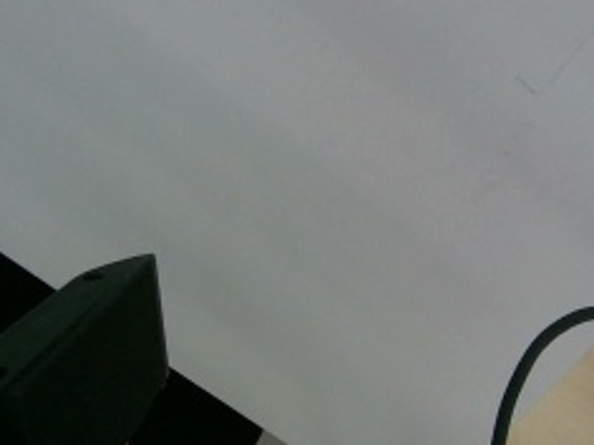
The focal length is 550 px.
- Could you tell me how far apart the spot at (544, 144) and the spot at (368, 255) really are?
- 11.7 centimeters
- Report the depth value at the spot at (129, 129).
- 32.2 centimeters
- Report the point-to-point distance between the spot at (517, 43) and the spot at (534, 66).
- 1.5 centimeters
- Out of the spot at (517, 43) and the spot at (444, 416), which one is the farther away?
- The spot at (444, 416)
